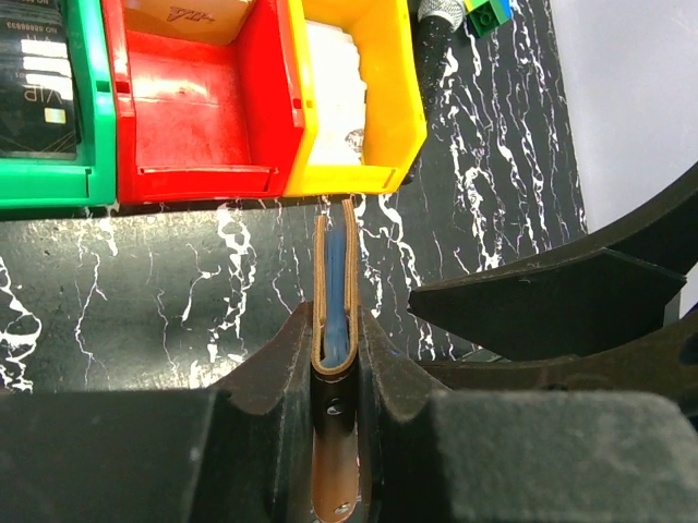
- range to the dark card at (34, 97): 0.265 m
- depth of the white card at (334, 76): 0.383 m
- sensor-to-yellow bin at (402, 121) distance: 0.375 m
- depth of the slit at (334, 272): 0.131 m
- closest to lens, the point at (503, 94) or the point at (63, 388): the point at (63, 388)
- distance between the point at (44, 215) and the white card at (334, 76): 0.256 m
